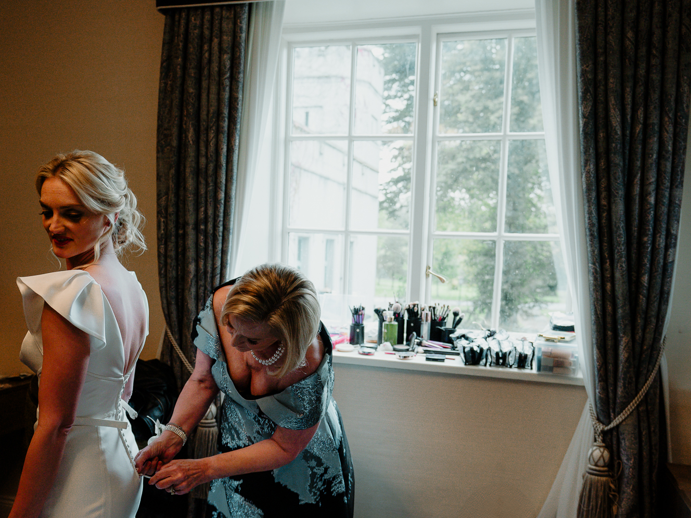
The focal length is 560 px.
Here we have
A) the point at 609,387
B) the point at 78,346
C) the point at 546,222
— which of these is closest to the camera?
the point at 78,346

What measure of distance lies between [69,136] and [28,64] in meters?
0.43

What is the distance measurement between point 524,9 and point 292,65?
1086 mm

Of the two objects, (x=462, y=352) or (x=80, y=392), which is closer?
(x=80, y=392)

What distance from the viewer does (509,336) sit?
2.39 meters

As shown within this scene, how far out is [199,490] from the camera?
2.29 m

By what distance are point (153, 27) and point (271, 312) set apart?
1.85m

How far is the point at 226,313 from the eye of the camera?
136cm

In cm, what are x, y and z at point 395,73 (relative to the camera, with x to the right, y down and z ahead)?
(23, -86, 268)

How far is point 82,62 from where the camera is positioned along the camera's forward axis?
107 inches

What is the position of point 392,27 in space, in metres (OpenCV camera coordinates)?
(0.21, -1.05, 2.62)

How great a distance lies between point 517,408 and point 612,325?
477mm

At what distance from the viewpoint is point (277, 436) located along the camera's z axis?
1.44m

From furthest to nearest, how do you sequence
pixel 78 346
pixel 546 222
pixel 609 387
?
pixel 546 222, pixel 609 387, pixel 78 346

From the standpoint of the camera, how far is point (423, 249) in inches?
103

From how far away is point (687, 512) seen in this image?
1633 mm

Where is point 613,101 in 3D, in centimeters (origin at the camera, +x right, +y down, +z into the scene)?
(91, -53, 193)

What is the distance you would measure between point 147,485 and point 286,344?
4.68 ft

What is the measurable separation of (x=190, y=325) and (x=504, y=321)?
1375 mm

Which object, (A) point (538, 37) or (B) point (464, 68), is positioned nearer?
(A) point (538, 37)

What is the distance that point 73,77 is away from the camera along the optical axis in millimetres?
2727

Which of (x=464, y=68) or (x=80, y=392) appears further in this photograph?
(x=464, y=68)

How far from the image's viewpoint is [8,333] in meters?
2.88
